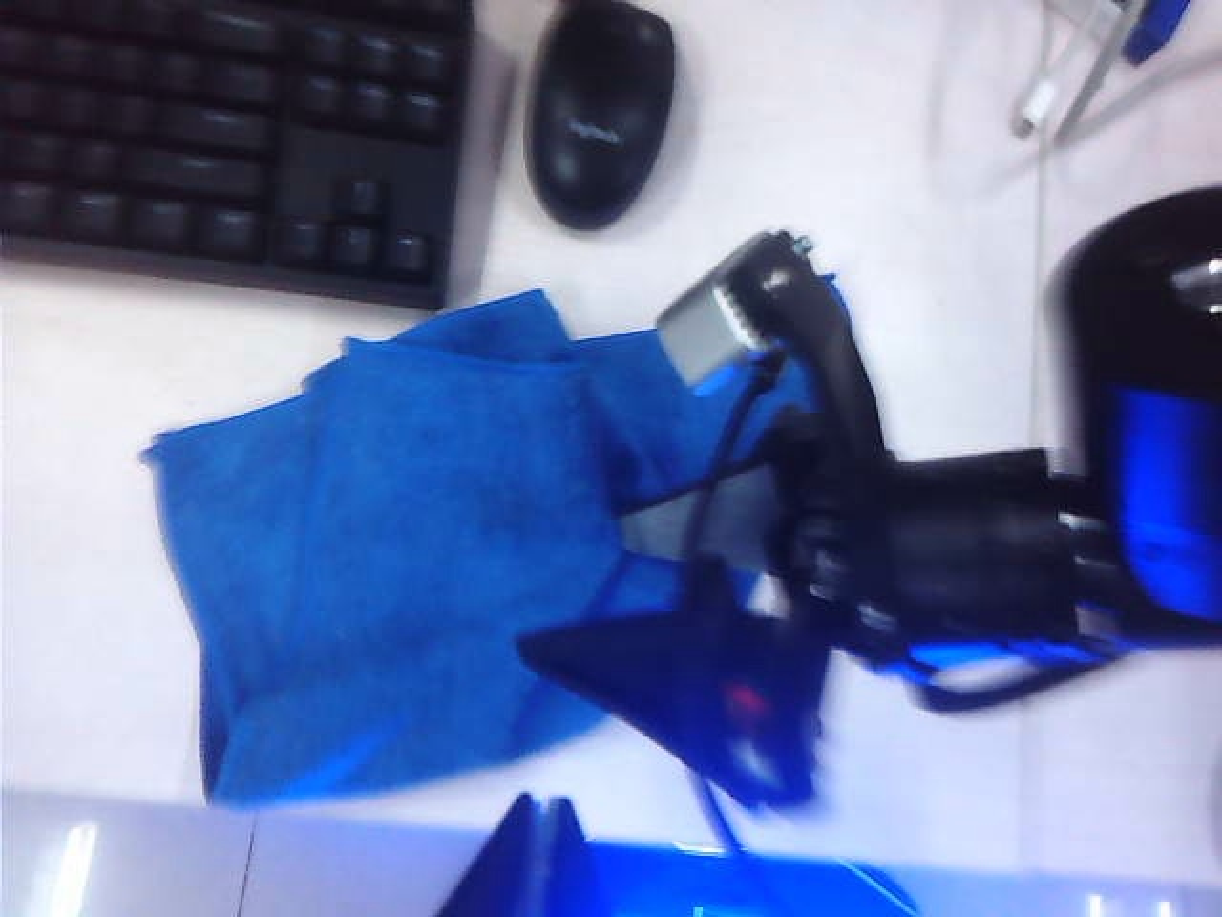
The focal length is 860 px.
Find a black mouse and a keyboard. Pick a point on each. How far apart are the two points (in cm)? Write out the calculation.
Black mouse: pixel (602, 106), depth ≈ 36.6 cm
Keyboard: pixel (231, 134), depth ≈ 33.4 cm
Gap across the image ≈ 14.3 cm
Depth gap = 36.6 − 33.4 = 3.2 cm
Straight-line distance = √(gap across the image² + depth gap²) = √(14.3² + 3.2²) = 14.7 cm
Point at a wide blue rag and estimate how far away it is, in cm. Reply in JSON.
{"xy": [384, 554], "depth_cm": 32.5}
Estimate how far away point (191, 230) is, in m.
0.330
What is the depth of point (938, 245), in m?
0.419
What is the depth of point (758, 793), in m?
0.219
